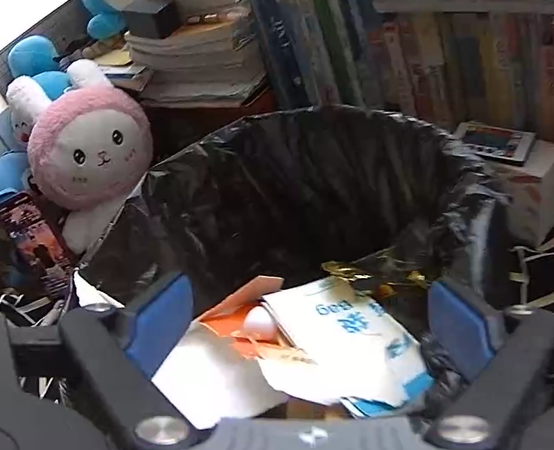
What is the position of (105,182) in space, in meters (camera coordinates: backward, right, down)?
(-0.624, -0.215, -0.050)

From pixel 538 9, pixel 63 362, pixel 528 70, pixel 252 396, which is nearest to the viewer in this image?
pixel 63 362

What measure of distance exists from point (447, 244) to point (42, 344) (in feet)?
0.699

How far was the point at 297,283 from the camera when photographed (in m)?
0.452

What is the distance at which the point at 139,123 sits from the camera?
0.642 m

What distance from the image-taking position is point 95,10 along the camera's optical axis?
0.721 metres

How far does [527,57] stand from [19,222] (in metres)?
0.638

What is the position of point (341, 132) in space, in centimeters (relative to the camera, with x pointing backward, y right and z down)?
(-37.1, 4.7, -6.7)

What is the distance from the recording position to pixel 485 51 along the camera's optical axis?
470 millimetres

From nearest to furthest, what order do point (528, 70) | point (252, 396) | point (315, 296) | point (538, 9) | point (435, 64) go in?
point (252, 396)
point (315, 296)
point (538, 9)
point (528, 70)
point (435, 64)

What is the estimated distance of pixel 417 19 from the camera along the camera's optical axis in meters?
0.482

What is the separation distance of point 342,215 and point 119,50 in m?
0.510

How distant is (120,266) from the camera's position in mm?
369

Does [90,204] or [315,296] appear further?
[90,204]

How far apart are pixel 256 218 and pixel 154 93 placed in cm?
34.1

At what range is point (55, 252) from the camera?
646 millimetres

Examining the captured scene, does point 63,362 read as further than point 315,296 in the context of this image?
No

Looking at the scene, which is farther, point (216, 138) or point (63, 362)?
point (216, 138)

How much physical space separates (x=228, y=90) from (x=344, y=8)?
0.175 metres

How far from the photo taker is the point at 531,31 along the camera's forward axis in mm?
416

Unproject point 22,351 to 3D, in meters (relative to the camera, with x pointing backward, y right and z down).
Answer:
(-0.083, -0.045, 0.023)

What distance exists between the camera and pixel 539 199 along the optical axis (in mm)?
458

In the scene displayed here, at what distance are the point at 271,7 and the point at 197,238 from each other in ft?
0.888
